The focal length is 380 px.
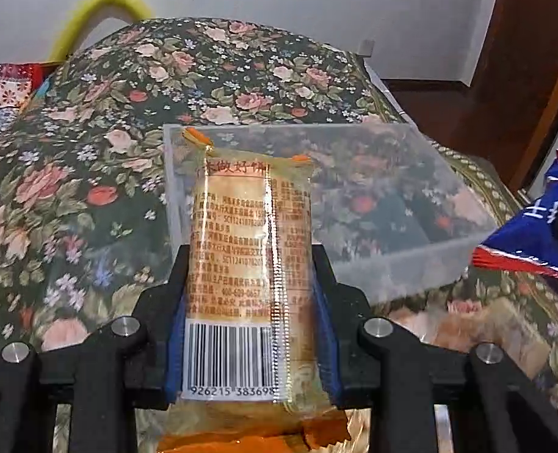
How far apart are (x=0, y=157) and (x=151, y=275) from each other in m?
0.27

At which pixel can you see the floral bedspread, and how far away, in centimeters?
[71, 194], 31.0 centimeters

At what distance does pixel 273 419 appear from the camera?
0.09 m

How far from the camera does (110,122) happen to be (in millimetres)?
451

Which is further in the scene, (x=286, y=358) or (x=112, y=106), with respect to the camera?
(x=112, y=106)

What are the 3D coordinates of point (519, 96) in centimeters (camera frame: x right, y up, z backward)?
(138.7, 66.8, -172.5)

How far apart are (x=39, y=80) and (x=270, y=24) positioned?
110.1 cm

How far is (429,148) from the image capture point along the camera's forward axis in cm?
34.6

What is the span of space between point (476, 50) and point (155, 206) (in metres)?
2.37

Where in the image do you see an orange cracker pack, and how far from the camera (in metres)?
(248,255), 0.100 metres

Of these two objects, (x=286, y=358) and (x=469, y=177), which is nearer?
(x=286, y=358)

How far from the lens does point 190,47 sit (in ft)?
2.09

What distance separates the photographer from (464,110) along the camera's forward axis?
2.05 metres

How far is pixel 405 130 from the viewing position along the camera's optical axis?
0.37 metres

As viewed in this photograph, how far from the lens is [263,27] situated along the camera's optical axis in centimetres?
77.7

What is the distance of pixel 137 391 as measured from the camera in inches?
2.66

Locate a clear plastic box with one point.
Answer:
(376, 206)

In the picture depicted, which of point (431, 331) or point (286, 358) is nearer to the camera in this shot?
point (286, 358)

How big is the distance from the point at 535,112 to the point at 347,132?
6.328 ft

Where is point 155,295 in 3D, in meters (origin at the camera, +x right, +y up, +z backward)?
(-0.031, -0.018, -0.091)
